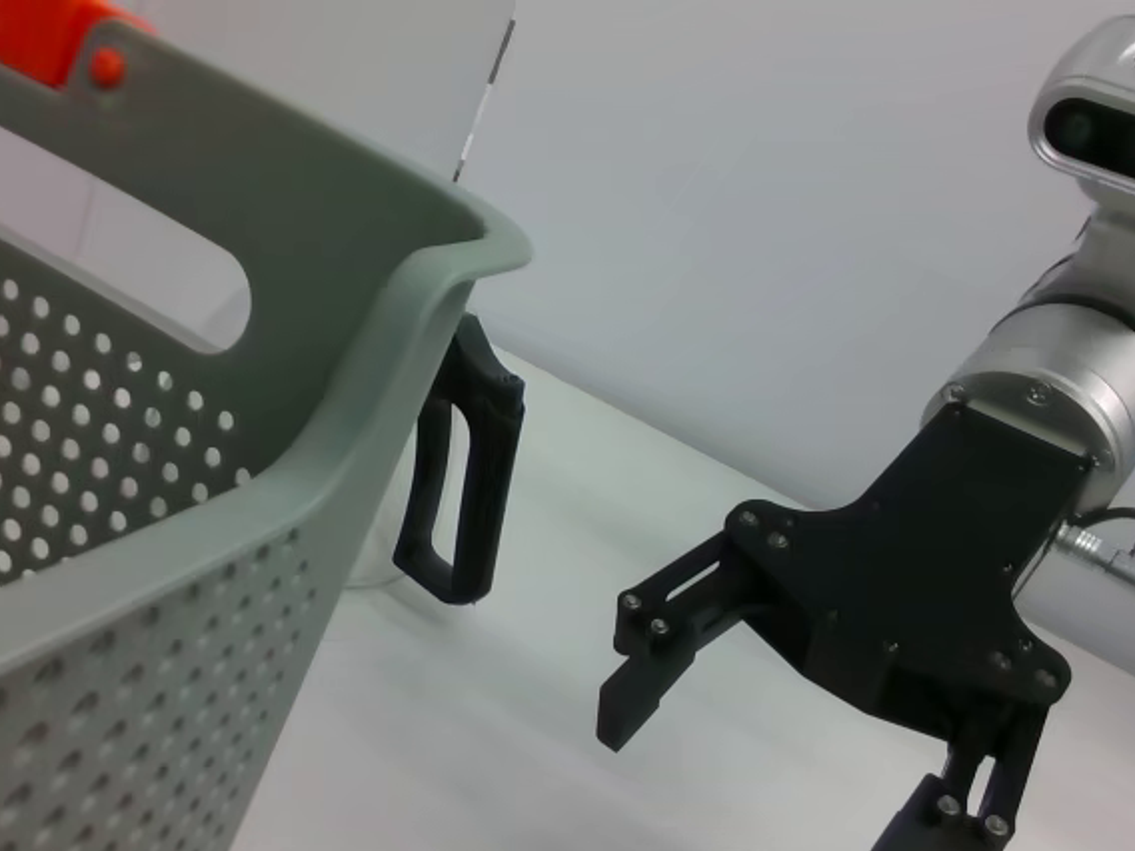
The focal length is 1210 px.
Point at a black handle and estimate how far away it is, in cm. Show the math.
Location: (472, 384)
Opposite edges: (437, 598), (486, 337)
Size in pixels = √((486 − 437)² + (598 − 337)²) = 266 px
Real size ≈ 10.2 cm
Distance from the camera = focal length × real size / size in pixels = 1210 × 10.2 / 266 = 46.4 cm
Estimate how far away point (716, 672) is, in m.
0.550
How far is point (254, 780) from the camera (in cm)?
26.5
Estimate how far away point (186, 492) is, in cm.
30.4
